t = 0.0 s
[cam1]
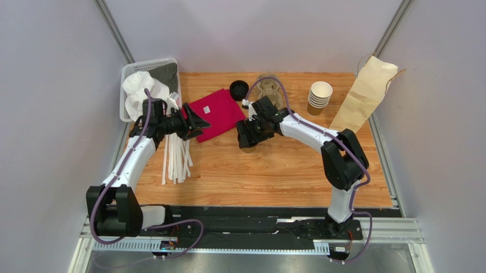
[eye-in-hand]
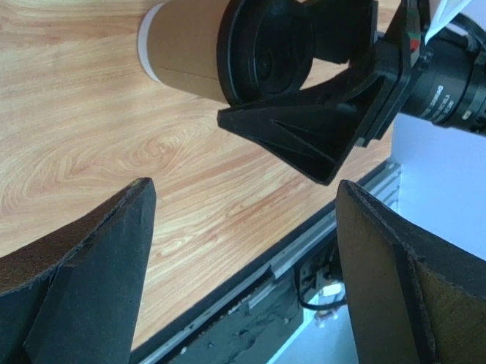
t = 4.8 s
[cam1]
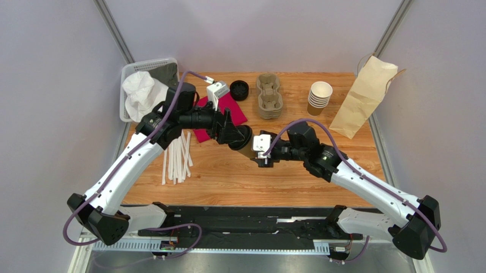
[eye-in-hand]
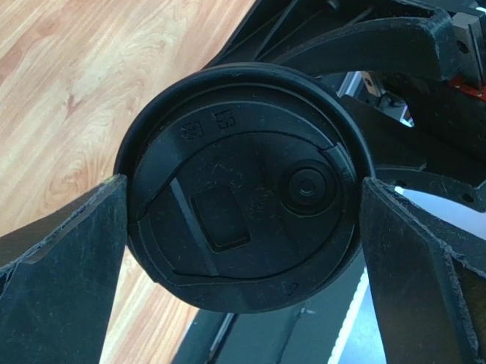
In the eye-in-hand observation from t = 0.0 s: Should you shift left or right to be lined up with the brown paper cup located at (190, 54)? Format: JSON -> {"result": "left"}
